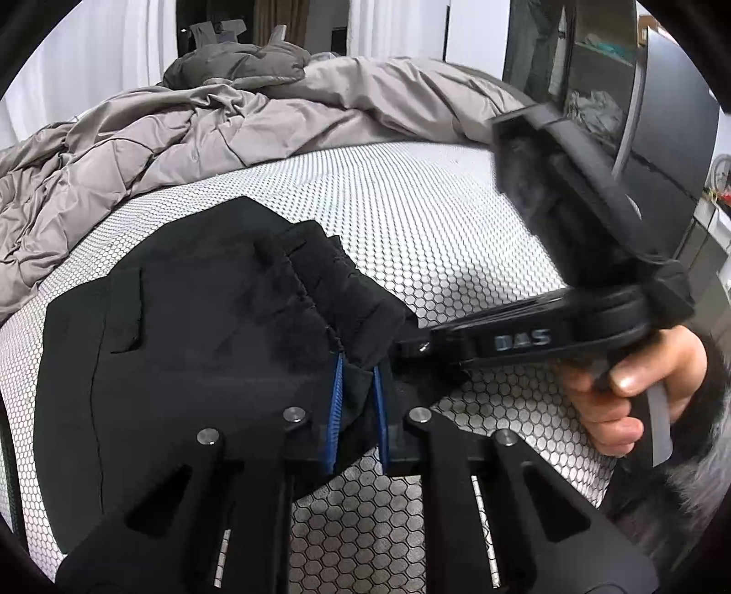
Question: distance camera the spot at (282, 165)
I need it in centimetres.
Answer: It's roughly 48.1 cm from the lens.

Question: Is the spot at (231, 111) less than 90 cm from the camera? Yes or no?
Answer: Yes.

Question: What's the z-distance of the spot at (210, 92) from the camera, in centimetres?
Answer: Approximately 44.5 cm.

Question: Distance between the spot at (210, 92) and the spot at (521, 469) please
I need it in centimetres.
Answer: Approximately 72.2 cm.

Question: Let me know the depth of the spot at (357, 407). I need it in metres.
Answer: The camera is 0.154 m from the spot at (357, 407).

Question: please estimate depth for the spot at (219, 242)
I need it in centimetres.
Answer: It's roughly 25.2 cm from the lens.

